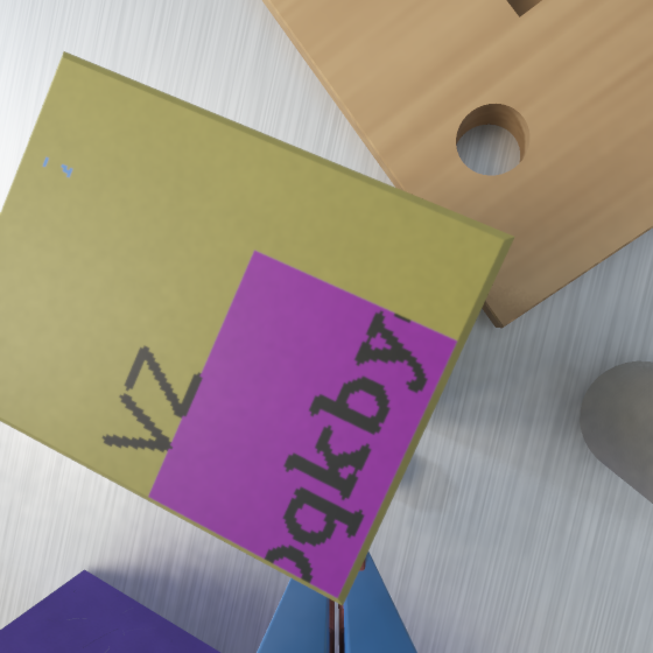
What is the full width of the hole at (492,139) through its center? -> approx. 1.9 centimeters
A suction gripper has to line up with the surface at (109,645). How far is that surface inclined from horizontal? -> approx. 90 deg
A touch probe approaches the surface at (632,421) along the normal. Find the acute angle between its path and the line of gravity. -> approx. 90 deg
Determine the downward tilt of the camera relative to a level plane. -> approx. 80 deg
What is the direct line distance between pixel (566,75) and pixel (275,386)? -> approx. 13.2 centimeters
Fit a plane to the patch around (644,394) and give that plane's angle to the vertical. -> approx. 0 deg
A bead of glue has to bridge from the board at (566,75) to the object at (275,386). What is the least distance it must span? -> approx. 0.4 centimeters
